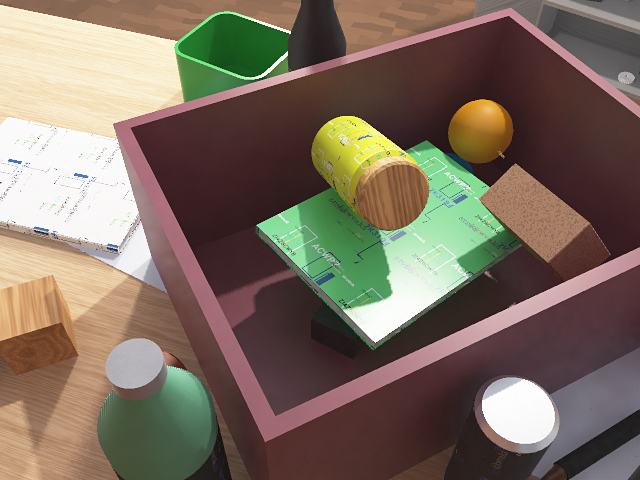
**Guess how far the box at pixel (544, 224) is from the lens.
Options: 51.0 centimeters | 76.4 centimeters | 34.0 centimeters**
51.0 centimeters

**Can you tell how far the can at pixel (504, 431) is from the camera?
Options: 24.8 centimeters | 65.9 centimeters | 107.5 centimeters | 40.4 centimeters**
40.4 centimeters

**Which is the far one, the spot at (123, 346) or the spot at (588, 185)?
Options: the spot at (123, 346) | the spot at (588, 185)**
the spot at (588, 185)

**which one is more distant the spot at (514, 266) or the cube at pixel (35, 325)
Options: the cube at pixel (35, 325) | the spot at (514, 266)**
the spot at (514, 266)

